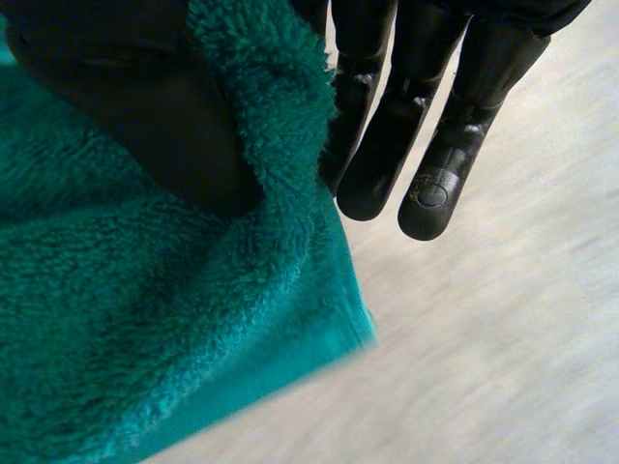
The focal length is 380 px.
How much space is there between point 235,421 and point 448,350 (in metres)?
0.316

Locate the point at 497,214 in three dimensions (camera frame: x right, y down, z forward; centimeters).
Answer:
(29.0, -2.2, 57.4)

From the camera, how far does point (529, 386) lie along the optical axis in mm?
543

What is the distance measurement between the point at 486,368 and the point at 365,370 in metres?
0.177

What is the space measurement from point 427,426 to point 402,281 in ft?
0.670

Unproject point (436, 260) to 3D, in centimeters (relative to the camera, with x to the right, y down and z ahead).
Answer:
(19.2, 4.7, 56.1)

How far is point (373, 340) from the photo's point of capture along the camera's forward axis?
0.538 metres

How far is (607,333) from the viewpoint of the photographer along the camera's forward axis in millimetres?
559

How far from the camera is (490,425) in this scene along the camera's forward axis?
53.4cm

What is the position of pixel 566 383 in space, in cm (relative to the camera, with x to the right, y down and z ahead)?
(37.7, 22.4, 54.6)

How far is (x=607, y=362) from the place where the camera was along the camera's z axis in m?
0.553

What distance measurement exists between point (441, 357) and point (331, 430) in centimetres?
18.6

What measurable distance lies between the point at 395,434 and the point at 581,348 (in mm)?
303

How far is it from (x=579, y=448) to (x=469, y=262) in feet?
0.985

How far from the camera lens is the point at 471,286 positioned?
21.97 inches

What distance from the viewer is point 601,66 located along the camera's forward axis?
0.615m

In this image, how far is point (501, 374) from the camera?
1.783 ft

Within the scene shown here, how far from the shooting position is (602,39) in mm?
621
